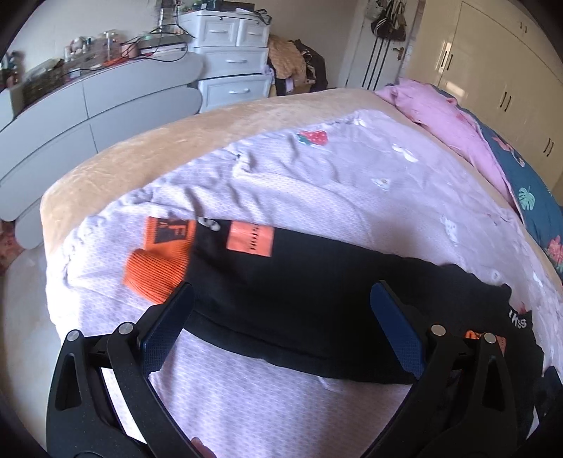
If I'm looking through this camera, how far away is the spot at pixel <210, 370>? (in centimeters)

Roughly 12.5 cm.

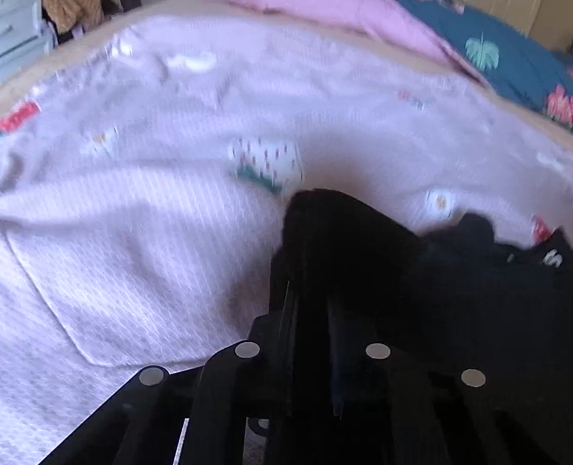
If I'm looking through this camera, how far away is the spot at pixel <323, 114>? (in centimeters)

Roughly 30.2 cm.

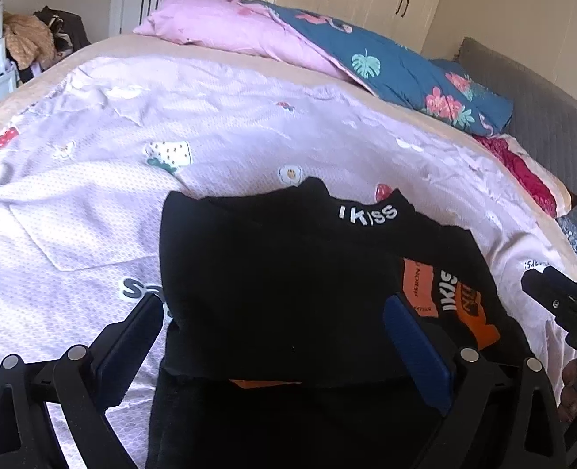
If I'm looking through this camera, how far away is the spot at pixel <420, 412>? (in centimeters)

Roughly 16.3 cm.

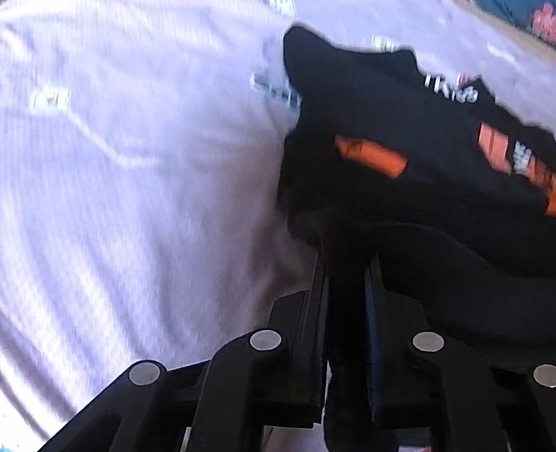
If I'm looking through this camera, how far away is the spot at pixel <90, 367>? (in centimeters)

Roughly 16.6 cm.

